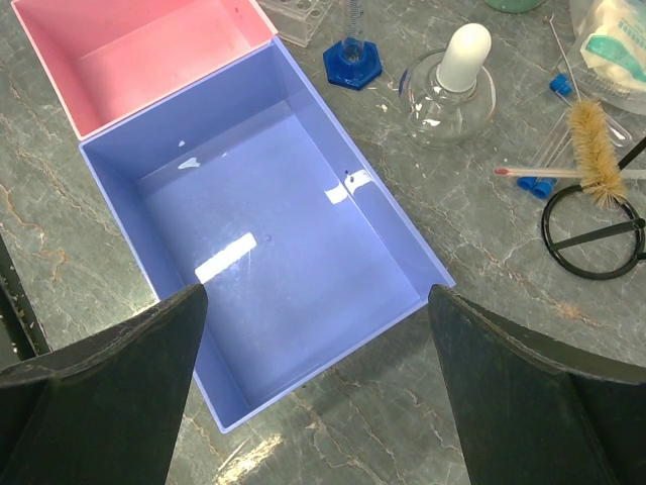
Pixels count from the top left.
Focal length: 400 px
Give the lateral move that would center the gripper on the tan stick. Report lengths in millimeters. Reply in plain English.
The off-center distance of the tan stick from the gripper centerline is 220mm right.

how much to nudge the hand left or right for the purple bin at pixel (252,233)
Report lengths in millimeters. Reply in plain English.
Measured left/right from the fingertips, the purple bin sits 54mm left.

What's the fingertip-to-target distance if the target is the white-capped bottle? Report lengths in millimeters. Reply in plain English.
The white-capped bottle lies roughly 216mm from the fingertips.

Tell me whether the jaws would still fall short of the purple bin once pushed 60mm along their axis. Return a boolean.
true

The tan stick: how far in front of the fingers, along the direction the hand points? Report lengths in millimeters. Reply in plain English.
The remaining forward travel before the fingers are even with the tan stick is 170mm.

